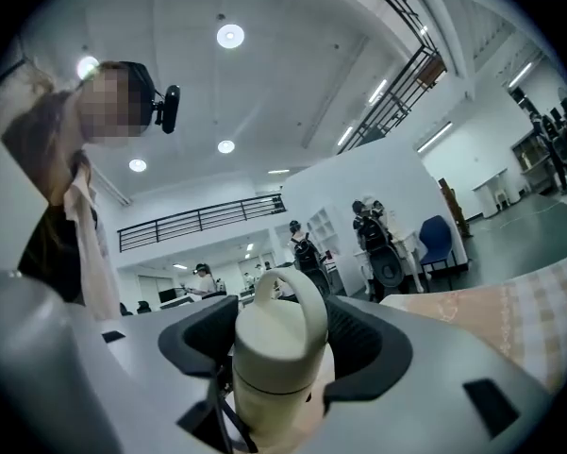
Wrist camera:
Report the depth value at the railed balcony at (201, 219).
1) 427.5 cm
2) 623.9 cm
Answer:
1
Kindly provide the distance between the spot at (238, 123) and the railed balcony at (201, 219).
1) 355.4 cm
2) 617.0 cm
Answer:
1
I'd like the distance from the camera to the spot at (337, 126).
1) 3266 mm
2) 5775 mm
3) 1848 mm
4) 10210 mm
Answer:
2
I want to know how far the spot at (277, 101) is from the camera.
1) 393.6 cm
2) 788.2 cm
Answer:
1
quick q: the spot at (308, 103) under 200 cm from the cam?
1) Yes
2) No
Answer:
2
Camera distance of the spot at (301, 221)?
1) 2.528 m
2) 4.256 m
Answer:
2
